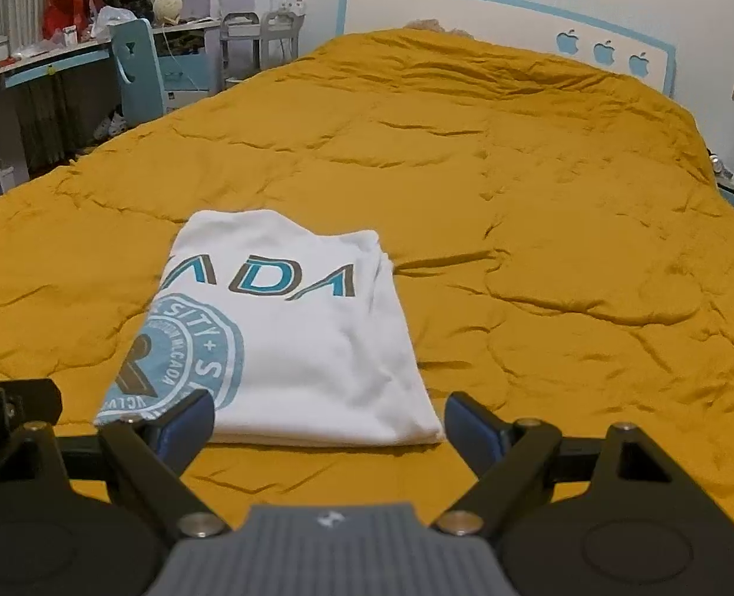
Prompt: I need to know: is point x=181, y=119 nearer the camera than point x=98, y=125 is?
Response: yes

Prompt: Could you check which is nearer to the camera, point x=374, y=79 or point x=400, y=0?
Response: point x=374, y=79

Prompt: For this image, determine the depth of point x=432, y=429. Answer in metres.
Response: 0.3 m

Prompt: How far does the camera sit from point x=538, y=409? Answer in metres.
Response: 0.3 m

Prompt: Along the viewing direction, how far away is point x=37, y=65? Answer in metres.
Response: 1.5 m

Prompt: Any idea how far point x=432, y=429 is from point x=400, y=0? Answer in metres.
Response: 2.0 m

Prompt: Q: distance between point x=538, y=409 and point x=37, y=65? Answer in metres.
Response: 2.4 m

